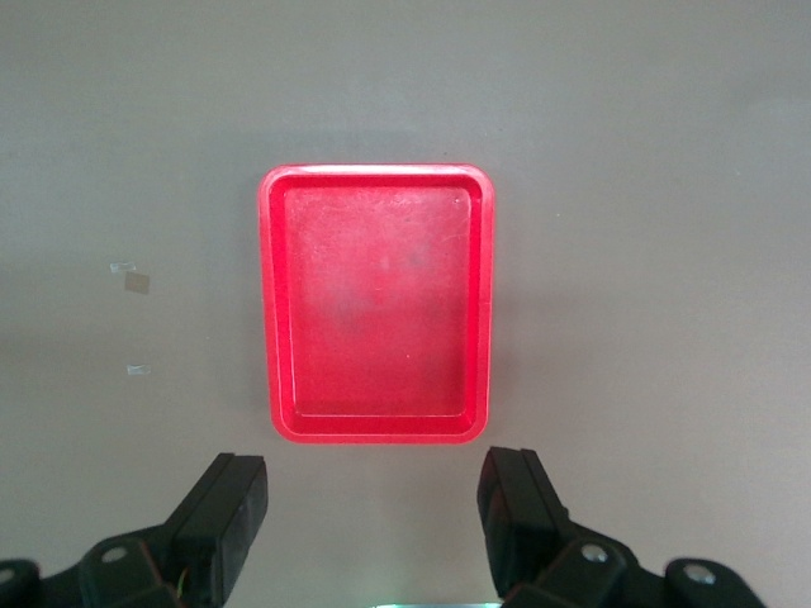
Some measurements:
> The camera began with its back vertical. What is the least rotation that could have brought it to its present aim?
79°
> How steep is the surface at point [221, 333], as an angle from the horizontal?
0°
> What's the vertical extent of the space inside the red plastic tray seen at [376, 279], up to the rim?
2.6 centimeters
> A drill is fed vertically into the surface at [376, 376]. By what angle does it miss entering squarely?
0°
